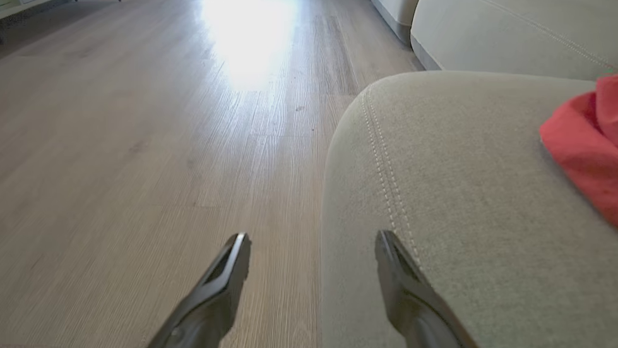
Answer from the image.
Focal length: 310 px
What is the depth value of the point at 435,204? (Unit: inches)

approximately 7.5 inches

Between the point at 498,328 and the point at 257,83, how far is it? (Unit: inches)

approximately 45.6 inches

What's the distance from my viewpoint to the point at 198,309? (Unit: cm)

approximately 7.7 centimeters

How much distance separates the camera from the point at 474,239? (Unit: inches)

approximately 6.5 inches

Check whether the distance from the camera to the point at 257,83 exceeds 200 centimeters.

no

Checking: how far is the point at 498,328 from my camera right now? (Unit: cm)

approximately 12.9 centimeters

